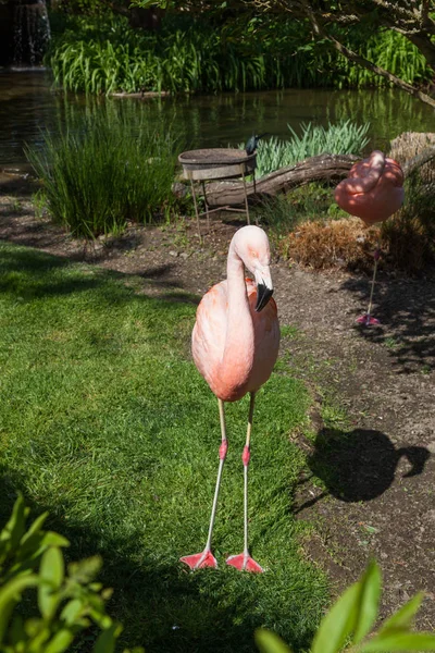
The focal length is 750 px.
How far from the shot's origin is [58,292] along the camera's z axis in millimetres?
6398

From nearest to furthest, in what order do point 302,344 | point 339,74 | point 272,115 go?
1. point 302,344
2. point 272,115
3. point 339,74

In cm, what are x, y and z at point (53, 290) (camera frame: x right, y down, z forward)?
(-141, -31, 643)

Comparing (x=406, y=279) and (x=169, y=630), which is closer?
(x=169, y=630)

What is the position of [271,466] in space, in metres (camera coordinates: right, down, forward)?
(0.31, 0.80, 4.27)

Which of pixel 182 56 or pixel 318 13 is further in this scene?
pixel 182 56

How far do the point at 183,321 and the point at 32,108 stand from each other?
12.3 metres

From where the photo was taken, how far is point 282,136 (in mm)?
14000

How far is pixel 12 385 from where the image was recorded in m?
4.79

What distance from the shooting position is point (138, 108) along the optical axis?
1683 centimetres

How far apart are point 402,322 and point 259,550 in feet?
11.0

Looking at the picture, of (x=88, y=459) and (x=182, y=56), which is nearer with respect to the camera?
(x=88, y=459)

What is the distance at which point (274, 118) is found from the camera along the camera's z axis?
15.8m

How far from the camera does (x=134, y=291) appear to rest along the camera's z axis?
6672 mm

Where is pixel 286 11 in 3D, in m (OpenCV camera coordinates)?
(0.40, -1.83, 4.34)

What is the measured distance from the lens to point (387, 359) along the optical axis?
5.81 meters

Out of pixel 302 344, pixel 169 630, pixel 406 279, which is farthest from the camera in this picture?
pixel 406 279

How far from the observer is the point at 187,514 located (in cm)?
380

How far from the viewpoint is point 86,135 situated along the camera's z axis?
895cm

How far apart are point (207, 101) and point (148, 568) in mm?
16109

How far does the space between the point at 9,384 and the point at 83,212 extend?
400cm

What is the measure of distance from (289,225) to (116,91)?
1201 centimetres

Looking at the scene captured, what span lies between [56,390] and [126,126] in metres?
4.99
